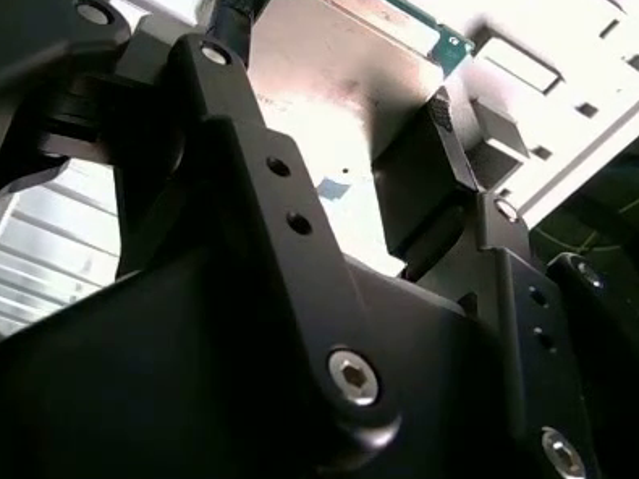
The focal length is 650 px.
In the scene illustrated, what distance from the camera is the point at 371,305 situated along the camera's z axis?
92 mm

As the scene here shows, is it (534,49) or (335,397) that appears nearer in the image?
(335,397)

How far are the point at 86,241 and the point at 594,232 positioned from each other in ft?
4.630

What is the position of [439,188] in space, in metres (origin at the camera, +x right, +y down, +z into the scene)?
(0.025, -0.011, 0.137)

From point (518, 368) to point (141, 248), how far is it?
0.059 m

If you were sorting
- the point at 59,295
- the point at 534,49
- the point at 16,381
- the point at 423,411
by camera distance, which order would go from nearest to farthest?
the point at 16,381, the point at 423,411, the point at 534,49, the point at 59,295

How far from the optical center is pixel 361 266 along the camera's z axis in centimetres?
9.7

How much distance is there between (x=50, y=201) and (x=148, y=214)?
1.236 feet

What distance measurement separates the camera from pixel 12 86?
8.2 cm

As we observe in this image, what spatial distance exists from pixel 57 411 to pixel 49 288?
49.2cm

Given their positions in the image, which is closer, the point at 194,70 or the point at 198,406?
the point at 198,406

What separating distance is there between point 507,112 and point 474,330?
331mm

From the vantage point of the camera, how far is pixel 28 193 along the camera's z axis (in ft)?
1.435

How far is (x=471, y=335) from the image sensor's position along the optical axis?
9.9cm

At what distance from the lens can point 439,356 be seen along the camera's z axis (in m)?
0.092

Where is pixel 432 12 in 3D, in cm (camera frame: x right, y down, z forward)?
(6.3, -12.7, 35.4)

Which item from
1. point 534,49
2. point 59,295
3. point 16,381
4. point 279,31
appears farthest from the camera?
point 59,295

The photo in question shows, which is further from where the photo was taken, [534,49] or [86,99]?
[534,49]

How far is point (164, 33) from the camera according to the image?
0.120 metres

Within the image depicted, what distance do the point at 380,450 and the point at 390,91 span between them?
9.5 cm

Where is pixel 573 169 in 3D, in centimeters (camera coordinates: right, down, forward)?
(17.3, -4.9, 44.7)

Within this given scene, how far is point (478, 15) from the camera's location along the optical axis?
35.6cm

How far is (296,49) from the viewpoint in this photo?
0.447 ft
